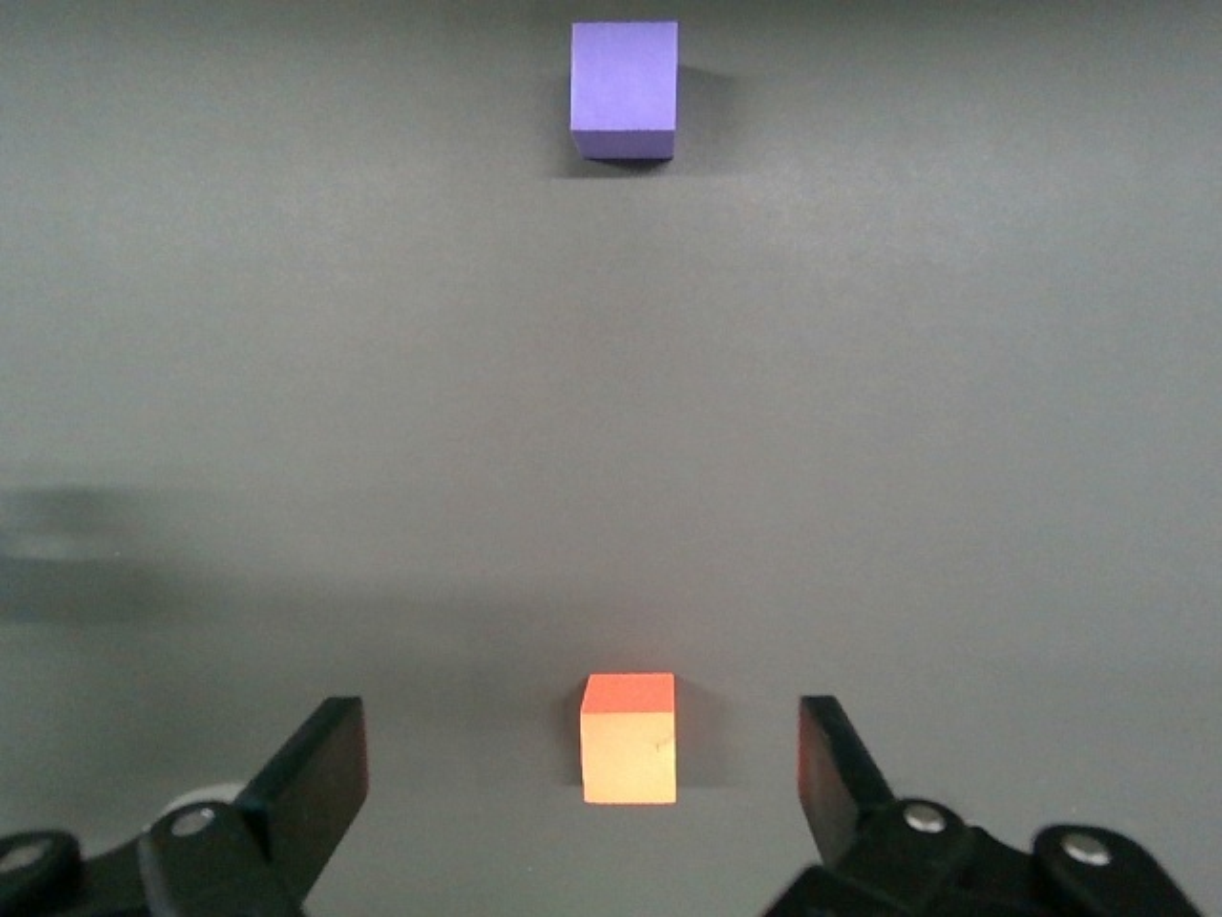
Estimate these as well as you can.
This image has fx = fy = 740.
What width must the gripper clear to close on the orange block at (631, 738), in millimetres? Just the number.
62
What's the depth to the purple block at (625, 90), in millimetres? Just the number.
421
How far off is the orange block at (631, 738) from whoever took this picture, in millimetres? Just the number.
473
